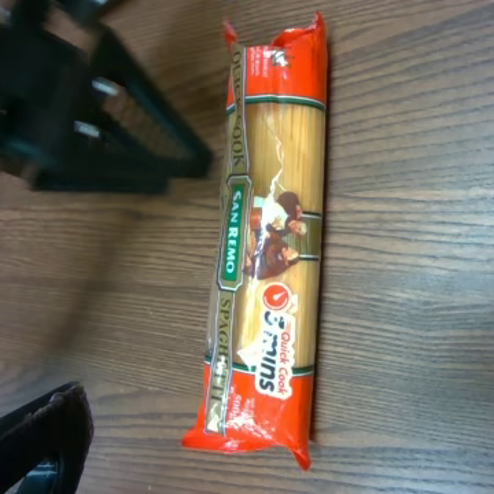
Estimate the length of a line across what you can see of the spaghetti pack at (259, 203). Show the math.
Actual size ≈ 27.5 cm
Edges: (246, 450), (268, 46)
Size in pixels = √((268 - 246)² + (450 - 46)²) = 405 px
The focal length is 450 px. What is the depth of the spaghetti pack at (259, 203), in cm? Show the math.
Depth = focal length · actual size / size in pixels = 450 · 27.5 / 405 = 30.6 cm
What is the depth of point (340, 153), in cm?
32.2
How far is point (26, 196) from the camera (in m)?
0.46
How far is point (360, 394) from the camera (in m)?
0.31
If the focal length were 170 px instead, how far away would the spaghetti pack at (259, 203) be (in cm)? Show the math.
Depth = focal length · actual size / size in pixels = 170 · 27.5 / 405 = 11.5 cm
